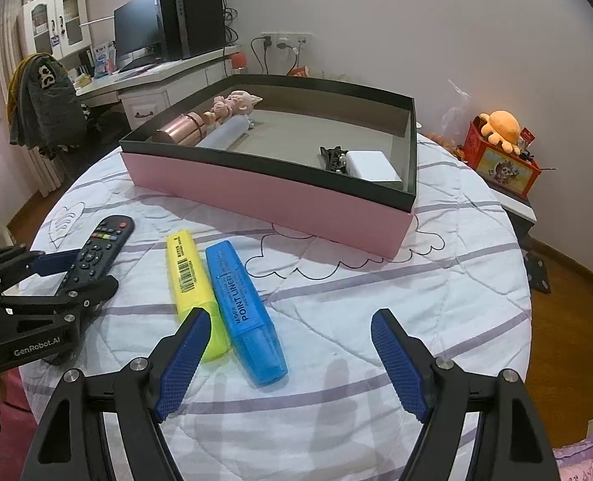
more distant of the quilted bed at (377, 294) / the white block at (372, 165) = the white block
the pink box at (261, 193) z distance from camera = 189 mm
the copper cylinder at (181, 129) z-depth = 247 mm
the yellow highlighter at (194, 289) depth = 151 mm
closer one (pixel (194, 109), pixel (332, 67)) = pixel (194, 109)
